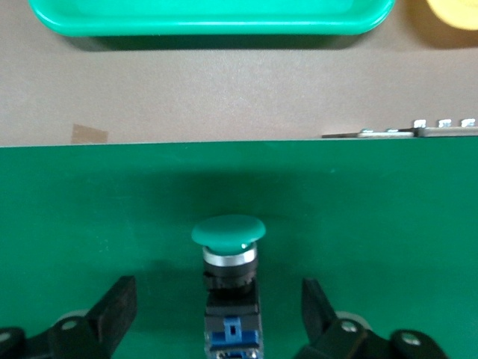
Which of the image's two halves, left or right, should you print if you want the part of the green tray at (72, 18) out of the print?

right

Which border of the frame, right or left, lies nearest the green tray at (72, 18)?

left

